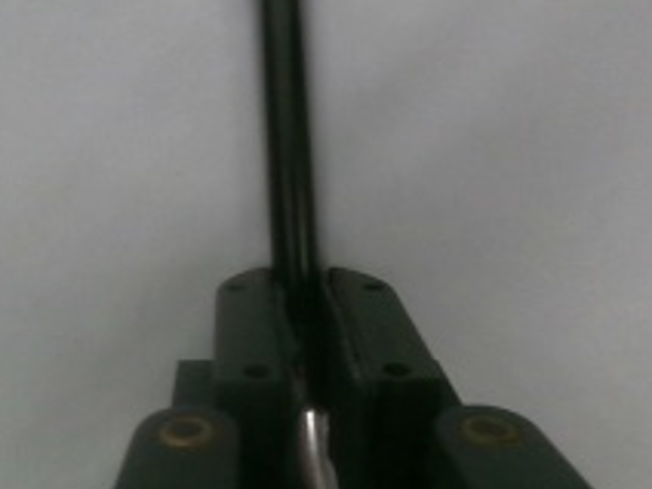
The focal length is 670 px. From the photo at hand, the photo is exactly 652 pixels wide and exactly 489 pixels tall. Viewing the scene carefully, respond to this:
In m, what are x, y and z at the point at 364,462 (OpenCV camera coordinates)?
(0.004, 0.025, 0.075)

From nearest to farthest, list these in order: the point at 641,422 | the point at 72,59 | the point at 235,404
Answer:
1. the point at 235,404
2. the point at 72,59
3. the point at 641,422

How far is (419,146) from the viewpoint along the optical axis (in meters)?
0.106

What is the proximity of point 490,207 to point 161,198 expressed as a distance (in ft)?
0.168

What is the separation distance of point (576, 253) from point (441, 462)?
5.6cm

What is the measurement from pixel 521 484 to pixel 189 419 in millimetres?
33

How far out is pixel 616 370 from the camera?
0.117 metres

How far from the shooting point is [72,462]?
0.339ft

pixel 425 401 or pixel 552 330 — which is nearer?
pixel 425 401

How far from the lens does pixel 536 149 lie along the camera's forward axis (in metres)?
0.109

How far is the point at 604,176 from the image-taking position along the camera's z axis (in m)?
0.111

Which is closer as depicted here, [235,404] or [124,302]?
[235,404]

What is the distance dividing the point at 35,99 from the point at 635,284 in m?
0.099

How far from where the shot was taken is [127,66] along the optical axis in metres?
0.097

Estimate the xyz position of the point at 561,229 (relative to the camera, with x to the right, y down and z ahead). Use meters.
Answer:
(0.037, -0.002, 0.111)

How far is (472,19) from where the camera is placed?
105 millimetres

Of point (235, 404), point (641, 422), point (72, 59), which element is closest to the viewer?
point (235, 404)

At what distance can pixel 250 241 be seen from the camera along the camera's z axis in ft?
0.338

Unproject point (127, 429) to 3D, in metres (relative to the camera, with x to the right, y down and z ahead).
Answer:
(-0.032, 0.030, 0.104)

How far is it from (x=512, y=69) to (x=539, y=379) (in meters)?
0.050

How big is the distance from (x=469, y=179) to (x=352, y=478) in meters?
0.051

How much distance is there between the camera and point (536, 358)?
4.49 inches
